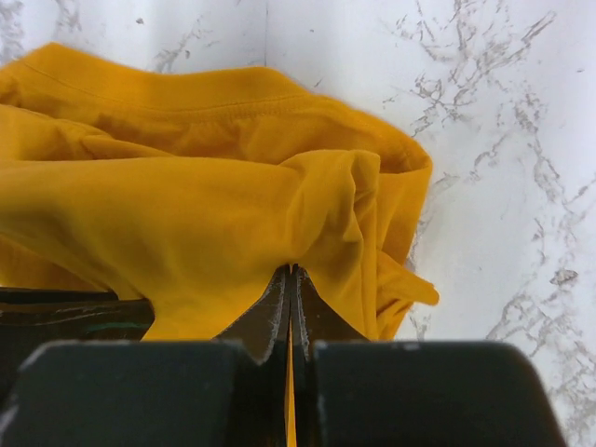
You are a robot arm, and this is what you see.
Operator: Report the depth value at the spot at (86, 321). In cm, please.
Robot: 13.0 centimeters.
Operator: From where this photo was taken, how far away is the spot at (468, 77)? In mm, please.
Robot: 183 millimeters.
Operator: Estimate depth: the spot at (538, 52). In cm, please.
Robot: 17.8 centimeters.
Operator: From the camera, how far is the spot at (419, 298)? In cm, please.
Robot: 17.5 centimeters.
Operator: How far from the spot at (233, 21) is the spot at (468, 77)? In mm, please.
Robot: 126 millimeters.
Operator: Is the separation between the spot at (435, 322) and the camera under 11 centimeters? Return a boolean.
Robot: False
